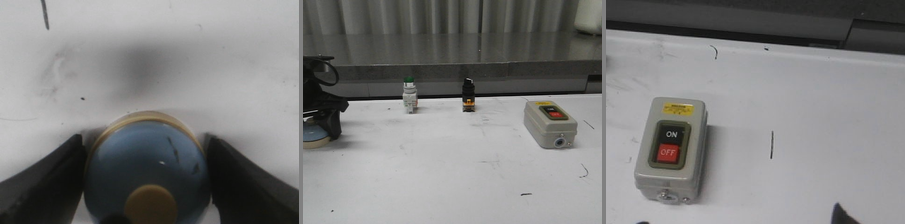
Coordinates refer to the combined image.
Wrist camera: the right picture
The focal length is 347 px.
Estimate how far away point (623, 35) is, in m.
0.475
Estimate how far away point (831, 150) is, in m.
0.393
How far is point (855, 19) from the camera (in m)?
0.446
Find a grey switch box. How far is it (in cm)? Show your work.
Position in the image: (672, 147)
Edge pixels: (663, 202), (678, 99)
Size in the image = √((678 - 663)² + (202 - 99)²) = 104 px
True size ≈ 10.5 cm
Depth = focal length · true size / size in the image = 347 · 10.5 / 104 = 35.0 cm
